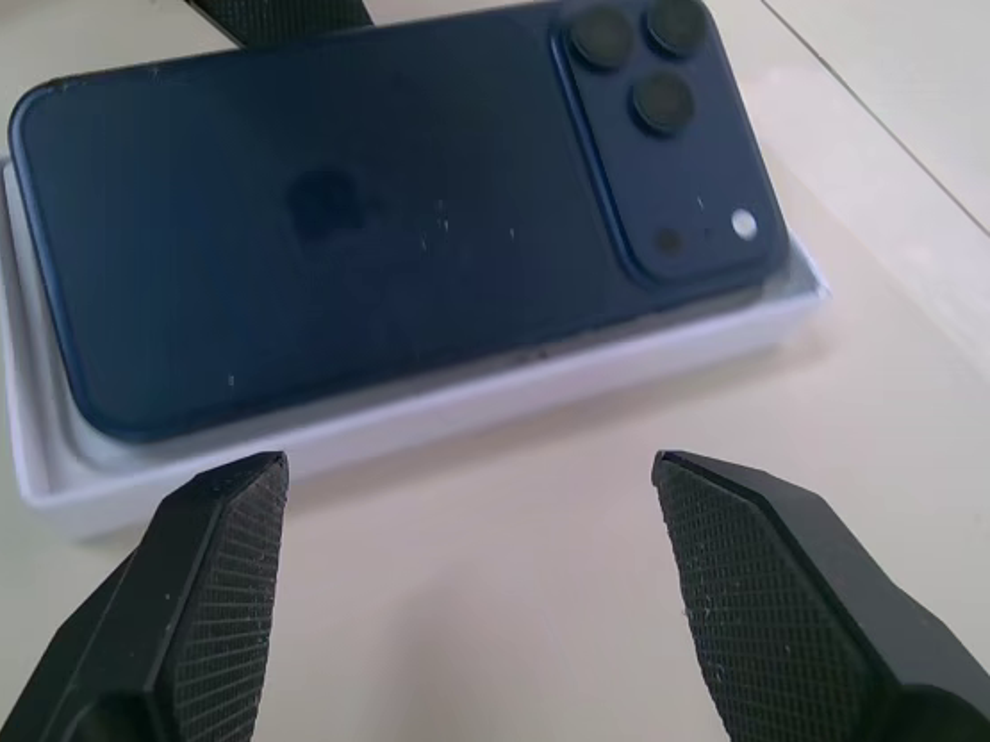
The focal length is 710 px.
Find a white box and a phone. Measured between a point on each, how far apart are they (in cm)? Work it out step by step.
White box: at (91, 482), depth ≈ 13.5 cm
Phone: at (305, 222), depth ≈ 13.8 cm
Offset in the image plane ≈ 6.5 cm
Depth offset = 13.8 - 13.5 = 0.3 cm
Distance = √(offset in the image plane² + depth offset²) = √(6.5² + 0.3²) = 6.5 cm
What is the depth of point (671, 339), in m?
0.161
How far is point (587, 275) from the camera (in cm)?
14.7
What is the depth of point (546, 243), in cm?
14.6
